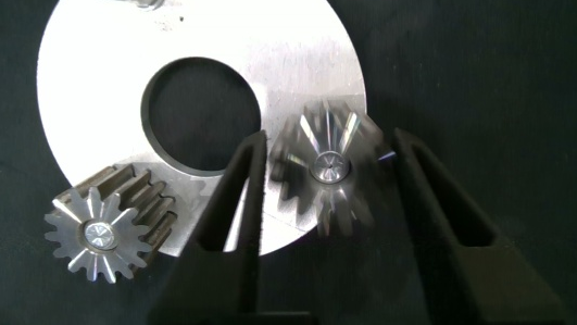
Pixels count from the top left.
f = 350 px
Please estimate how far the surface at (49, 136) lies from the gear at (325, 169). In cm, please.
around 12.3 cm

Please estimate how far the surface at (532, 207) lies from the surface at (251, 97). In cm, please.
around 13.5 cm

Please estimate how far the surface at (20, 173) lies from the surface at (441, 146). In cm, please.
around 19.3 cm

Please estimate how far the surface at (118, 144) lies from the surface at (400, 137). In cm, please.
around 11.6 cm

